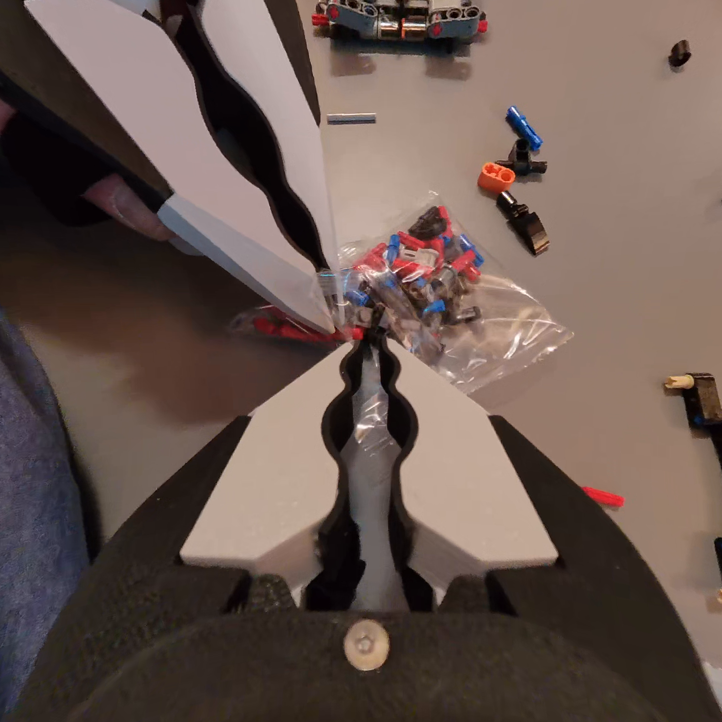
How far from the spot at <52, 352> is the spot at <75, 304>? Give it in mm. Write numbers in words. -> twenty-three millimetres
how far is it the spot at <303, 98> to the spot at <88, 67>
Give it in mm. Write numbers in words. -> fifty-eight millimetres
Need depth of the spot at <634, 585> from the camera. Give it in mm. Write numbers in words. -> fifty-seven millimetres
Camera-to-spot at <52, 352> range? Give it in mm. Write numbers in words. -> one hundred sixty-five millimetres
Who's closer to the camera, the spot at <303, 98> or the spot at <75, 304>? -> the spot at <303, 98>
What is the depth value of the spot at <88, 67>? Give it in mm. Write numbers in words. -> eighty-nine millimetres
In the actual world, the spot at <627, 292> is how far from the spot at <450, 169>? Give it in mm. Write numbers in words. -> ninety-nine millimetres
In this picture, how far from the camera is the spot at <450, 169>? Give it in mm. Write numbers in words. -> one hundred eighty-seven millimetres
